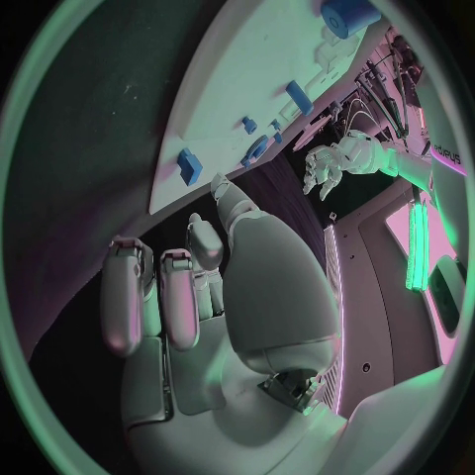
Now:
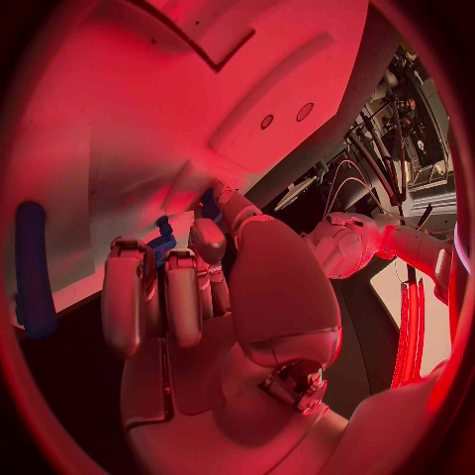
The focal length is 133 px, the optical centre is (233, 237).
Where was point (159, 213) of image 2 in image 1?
[275, 117]
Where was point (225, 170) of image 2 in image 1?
hidden
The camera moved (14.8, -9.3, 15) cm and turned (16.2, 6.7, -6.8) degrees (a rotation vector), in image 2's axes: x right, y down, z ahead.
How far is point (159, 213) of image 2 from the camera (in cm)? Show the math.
Same point in image 1: (275, 117)
Lens distortion: too large to triangulate
Depth ≈ 12.1 cm
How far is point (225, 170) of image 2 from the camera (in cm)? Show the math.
Same point in image 1: hidden, so can't triangulate
Depth ≈ 13.0 cm
